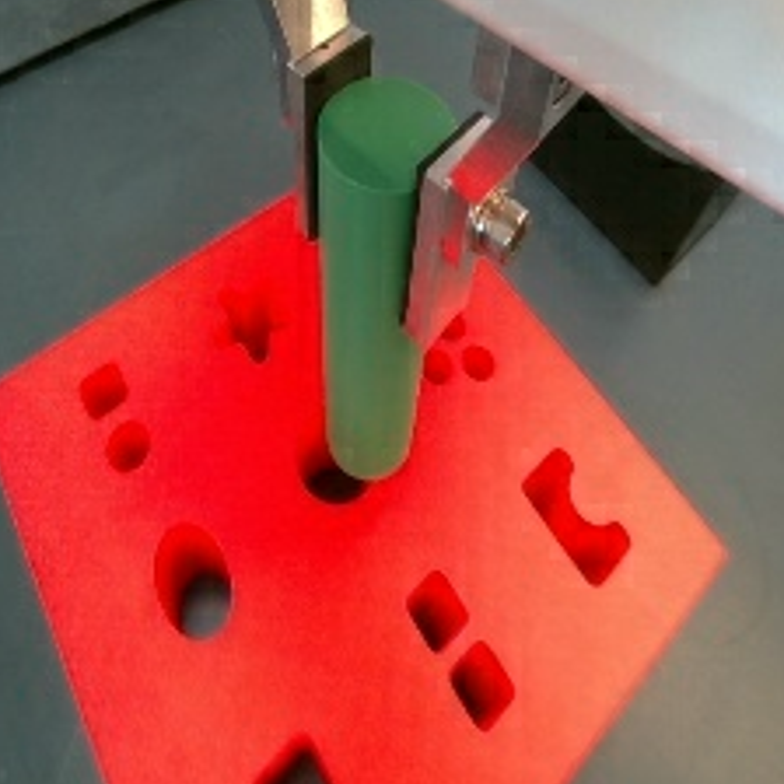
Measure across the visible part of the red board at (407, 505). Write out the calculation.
True size ≈ 22.8 cm
Edge pixels: (84, 717), (590, 386)
Size in pixels = √((590 − 84)² + (717 − 386)²) = 605 px
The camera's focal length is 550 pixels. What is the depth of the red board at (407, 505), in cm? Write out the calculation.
Distance from the camera = focal length × true size / size in pixels = 550 × 22.8 / 605 = 20.7 cm
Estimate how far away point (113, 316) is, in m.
0.254
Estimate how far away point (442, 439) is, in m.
0.237
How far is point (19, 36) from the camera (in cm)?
38.6
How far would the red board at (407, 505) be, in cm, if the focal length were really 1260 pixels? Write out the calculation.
Distance from the camera = focal length × true size / size in pixels = 1260 × 22.8 / 605 = 47.5 cm
